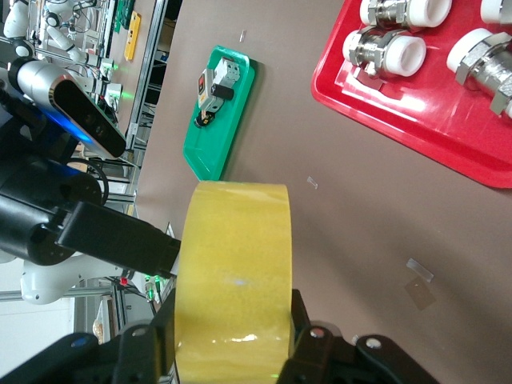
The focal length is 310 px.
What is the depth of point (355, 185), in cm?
42.7
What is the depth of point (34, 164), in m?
0.20
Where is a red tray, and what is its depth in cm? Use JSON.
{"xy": [427, 112], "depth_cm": 35.1}
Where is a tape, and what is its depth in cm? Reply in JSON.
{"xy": [234, 284], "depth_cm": 13.8}
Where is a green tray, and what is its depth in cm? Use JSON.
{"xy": [206, 146], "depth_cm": 87.8}
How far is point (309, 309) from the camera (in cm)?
47.2
